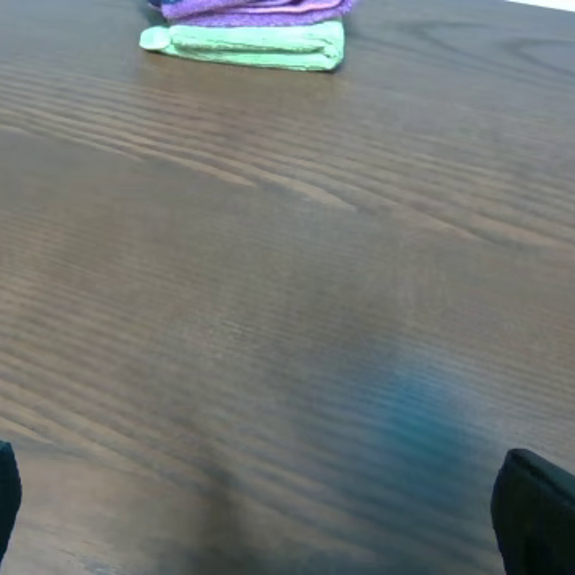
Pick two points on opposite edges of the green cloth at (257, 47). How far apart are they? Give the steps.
True span ≈ 14.5 cm
Edges: (157, 51), (344, 44)
Span in the image = √((344 - 157)² + (51 - 44)²) = 187 px
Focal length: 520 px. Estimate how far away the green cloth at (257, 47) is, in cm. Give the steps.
Distance = focal length × true span / span in the image = 520 × 14.5 / 187 = 40.3 cm
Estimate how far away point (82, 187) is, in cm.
31.1
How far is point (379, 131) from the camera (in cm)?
35.6
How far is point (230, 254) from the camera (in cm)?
28.1
